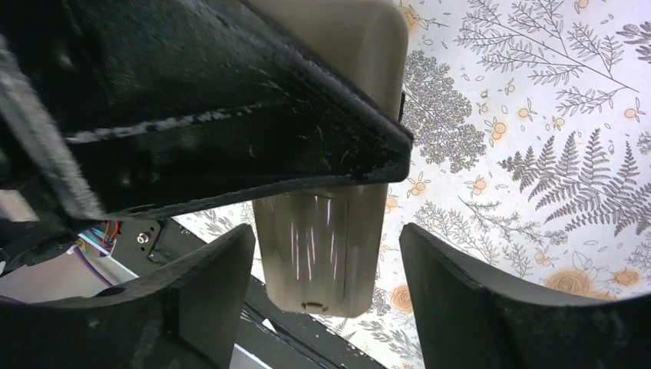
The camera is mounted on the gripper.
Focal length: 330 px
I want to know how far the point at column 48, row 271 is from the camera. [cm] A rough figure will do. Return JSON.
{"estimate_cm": 52}

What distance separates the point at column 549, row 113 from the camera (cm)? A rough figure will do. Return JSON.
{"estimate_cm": 31}

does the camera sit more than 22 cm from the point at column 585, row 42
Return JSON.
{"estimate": true}

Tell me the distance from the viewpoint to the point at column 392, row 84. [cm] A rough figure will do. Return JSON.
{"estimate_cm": 9}

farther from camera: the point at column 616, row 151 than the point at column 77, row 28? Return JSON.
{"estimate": true}

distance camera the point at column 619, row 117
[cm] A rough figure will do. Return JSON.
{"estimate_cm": 30}

